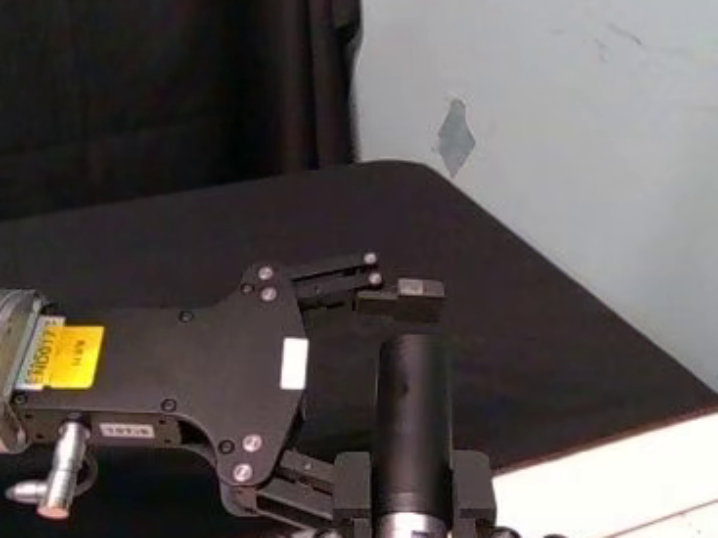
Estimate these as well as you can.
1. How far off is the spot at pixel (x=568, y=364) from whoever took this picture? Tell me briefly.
The distance between the lens and the spot at pixel (x=568, y=364) is 48.0 cm.
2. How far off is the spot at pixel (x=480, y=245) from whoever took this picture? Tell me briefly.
The distance between the lens and the spot at pixel (x=480, y=245) is 62.1 cm.
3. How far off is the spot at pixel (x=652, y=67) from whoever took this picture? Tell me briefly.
The distance between the lens and the spot at pixel (x=652, y=67) is 46.5 cm.
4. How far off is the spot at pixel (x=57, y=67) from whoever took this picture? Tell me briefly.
The distance between the lens and the spot at pixel (x=57, y=67) is 78.8 cm.
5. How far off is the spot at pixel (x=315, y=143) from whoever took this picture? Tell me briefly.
The distance between the lens and the spot at pixel (x=315, y=143) is 93.8 cm.
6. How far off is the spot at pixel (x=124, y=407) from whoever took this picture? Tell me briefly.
The distance between the lens and the spot at pixel (x=124, y=407) is 25.5 cm.
